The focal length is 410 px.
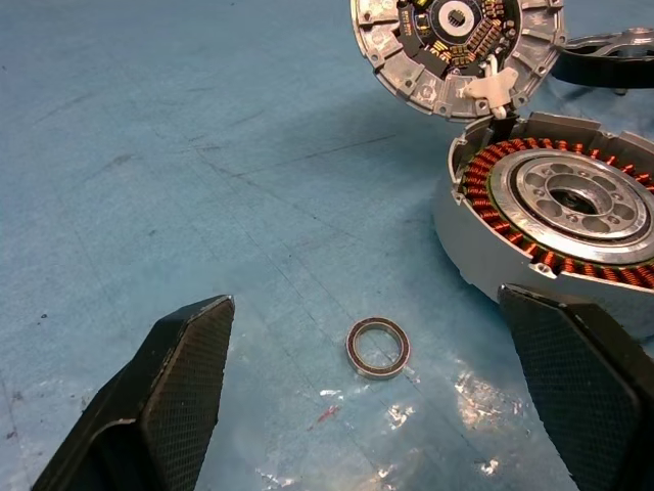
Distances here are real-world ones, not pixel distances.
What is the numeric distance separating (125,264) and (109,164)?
63 mm

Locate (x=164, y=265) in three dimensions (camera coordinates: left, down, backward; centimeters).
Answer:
(6.1, 0.6, -14.9)

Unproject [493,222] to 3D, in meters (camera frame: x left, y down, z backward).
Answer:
(-0.054, -0.009, -0.132)

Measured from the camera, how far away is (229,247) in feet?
0.514

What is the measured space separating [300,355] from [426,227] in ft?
0.250

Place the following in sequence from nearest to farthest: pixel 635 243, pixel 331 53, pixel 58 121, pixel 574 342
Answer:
pixel 574 342
pixel 635 243
pixel 58 121
pixel 331 53

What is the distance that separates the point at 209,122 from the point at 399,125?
0.328ft

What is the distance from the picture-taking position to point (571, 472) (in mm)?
75

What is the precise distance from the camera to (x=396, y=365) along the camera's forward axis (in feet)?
0.409

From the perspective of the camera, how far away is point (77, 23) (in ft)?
0.912

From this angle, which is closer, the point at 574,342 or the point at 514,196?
the point at 574,342

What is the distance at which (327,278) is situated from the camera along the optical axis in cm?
14.9

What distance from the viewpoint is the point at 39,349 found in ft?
0.414

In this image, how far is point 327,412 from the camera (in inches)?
4.65

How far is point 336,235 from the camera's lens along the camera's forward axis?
16.3 centimetres

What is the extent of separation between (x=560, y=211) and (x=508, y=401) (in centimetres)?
6.5

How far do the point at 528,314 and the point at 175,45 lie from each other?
0.273 meters

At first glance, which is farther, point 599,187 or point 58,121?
point 58,121

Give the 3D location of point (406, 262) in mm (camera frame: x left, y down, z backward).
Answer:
(-30, 5, -155)

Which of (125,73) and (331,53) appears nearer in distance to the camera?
(125,73)

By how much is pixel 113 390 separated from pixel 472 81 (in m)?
0.165

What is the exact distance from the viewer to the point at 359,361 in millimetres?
126

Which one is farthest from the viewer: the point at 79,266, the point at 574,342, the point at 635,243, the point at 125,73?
the point at 125,73
